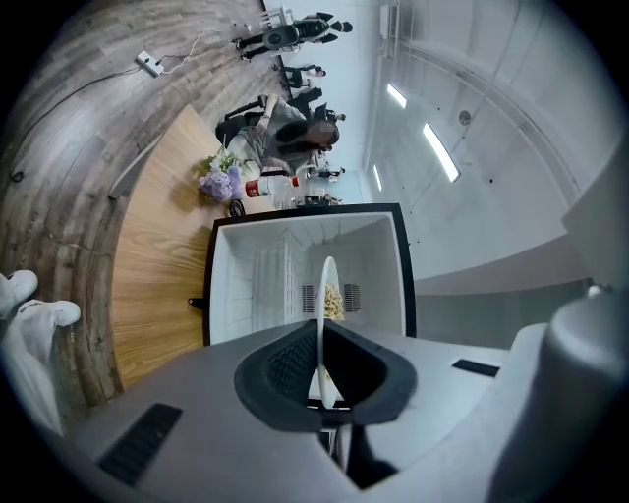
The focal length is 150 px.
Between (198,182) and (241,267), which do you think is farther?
(241,267)

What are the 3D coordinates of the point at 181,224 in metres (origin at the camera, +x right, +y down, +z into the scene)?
(-0.302, -0.057, 0.259)

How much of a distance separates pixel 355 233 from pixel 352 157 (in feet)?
19.880

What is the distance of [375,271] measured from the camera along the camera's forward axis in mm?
369

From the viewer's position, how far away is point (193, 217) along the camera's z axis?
0.955 feet

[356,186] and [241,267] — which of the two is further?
[356,186]

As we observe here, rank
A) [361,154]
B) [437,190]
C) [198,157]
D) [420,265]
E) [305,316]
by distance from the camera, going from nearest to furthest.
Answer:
[198,157] < [305,316] < [437,190] < [420,265] < [361,154]

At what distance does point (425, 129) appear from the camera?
5.505 feet

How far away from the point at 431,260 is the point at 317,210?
4.020 metres

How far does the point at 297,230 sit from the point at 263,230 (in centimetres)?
8.0

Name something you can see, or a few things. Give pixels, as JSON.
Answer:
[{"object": "plate", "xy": [323, 294]}]

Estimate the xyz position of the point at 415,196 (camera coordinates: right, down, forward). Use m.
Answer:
(2.685, -1.458, 3.508)

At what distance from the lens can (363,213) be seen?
0.945 feet

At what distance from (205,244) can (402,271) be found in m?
0.454

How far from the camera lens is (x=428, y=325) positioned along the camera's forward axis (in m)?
2.844

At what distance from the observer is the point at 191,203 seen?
28.3cm

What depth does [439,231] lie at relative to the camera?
9.038 ft

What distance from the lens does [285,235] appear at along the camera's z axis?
1.142ft
